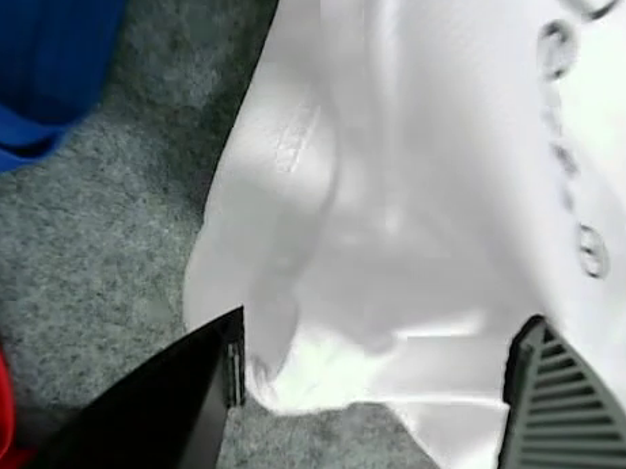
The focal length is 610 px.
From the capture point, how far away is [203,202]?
0.514 feet

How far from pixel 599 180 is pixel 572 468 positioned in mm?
92

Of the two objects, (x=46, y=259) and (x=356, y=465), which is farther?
(x=356, y=465)

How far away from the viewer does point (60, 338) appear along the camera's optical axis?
0.551ft

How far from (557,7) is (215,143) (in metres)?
0.084

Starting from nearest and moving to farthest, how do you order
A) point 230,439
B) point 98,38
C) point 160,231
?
point 98,38, point 160,231, point 230,439

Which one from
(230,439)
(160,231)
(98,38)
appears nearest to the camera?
(98,38)

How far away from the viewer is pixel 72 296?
164 millimetres

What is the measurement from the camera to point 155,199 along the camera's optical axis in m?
0.156

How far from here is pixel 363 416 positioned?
0.590ft

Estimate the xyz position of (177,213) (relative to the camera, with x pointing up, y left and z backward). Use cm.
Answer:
(0.5, 3.5, -15.7)

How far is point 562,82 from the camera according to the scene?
0.149 m

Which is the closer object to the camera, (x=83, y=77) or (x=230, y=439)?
(x=83, y=77)

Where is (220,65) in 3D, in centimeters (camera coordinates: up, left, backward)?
(4.0, 2.2, -14.5)

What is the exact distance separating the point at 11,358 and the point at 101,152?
6.7cm

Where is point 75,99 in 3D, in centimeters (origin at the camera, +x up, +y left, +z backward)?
(3.2, 5.6, -14.2)

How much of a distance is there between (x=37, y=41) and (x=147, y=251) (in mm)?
57

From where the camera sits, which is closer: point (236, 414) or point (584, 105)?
point (584, 105)

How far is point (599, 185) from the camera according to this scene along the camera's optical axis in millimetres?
157

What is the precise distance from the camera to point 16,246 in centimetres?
15.8

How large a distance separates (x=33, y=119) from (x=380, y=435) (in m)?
0.128

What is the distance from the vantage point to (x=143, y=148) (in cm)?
15.1
